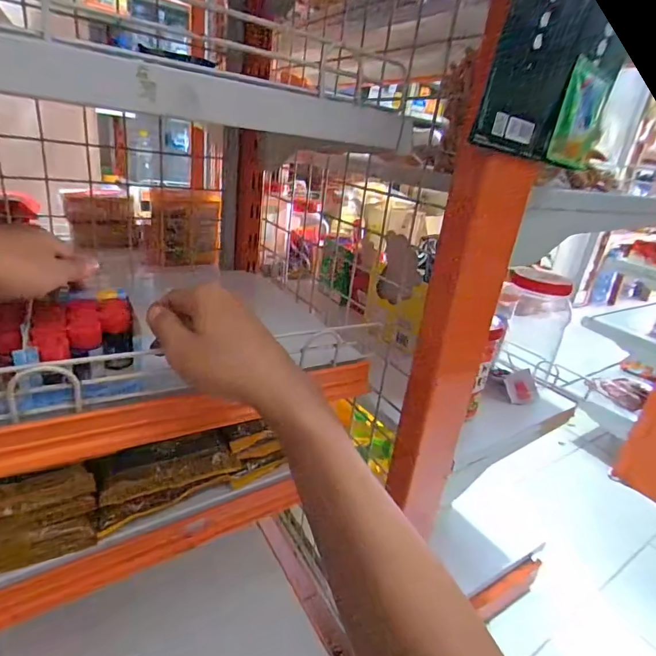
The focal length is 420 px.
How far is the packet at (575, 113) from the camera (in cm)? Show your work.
Edges: (596, 63), (563, 168)
Physical size ≈ 9.5 cm
Size in pixels = √((596 − 563)² + (168 − 63)²) = 110 px
Depth = focal length × physical size ÷ size in pixels = 420 × 9.5 ÷ 110 = 36.3 cm
